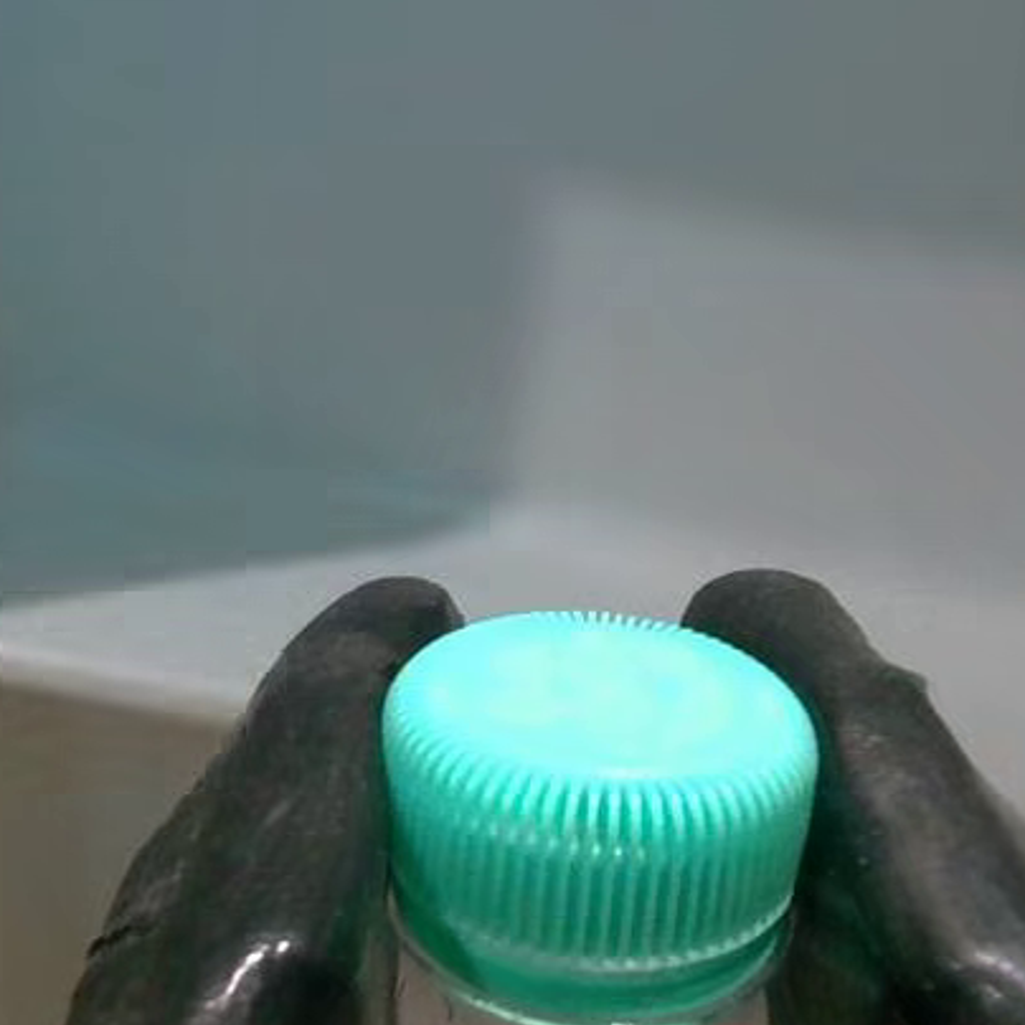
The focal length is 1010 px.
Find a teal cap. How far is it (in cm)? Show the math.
Location: (600, 808)
Edges: (389, 825), (808, 825)
Apparent size = 808 - 389 = 419 px
Physical size ≈ 2.8 cm
Depth = focal length * physical size / apparent size = 1010 * 2.8 / 419 = 6.7 cm
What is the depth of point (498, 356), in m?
0.19
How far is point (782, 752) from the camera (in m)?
0.07
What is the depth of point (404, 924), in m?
0.07
